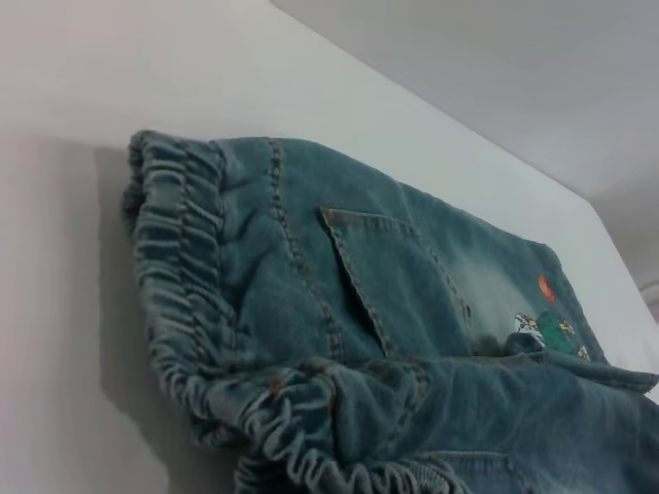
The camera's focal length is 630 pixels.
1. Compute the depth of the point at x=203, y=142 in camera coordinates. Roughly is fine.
It's 26cm away.
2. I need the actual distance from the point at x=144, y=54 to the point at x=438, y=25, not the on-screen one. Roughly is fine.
I get 27cm.
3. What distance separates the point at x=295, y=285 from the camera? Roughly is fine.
I'd estimate 27cm.
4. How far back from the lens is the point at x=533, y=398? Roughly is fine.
Depth: 34cm.
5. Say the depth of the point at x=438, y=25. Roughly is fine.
The depth is 49cm.
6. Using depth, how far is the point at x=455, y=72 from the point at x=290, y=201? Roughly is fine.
Just about 30cm.
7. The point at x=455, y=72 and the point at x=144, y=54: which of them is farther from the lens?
It would be the point at x=455, y=72.
